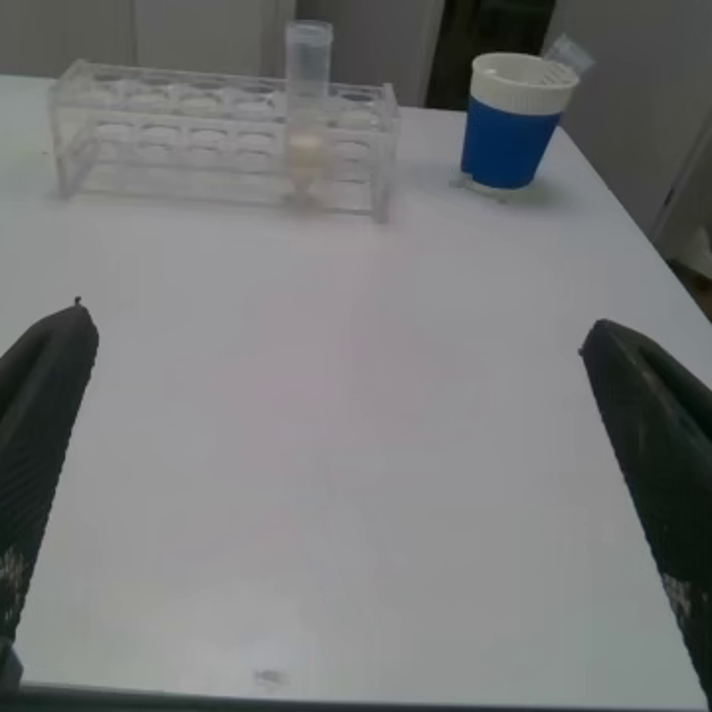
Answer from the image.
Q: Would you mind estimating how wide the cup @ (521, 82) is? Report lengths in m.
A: About 0.062 m, judging by the image.
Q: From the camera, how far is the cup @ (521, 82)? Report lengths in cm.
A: About 49.0 cm from the camera.
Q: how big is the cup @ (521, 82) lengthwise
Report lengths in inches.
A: I'd say 3.9 in.
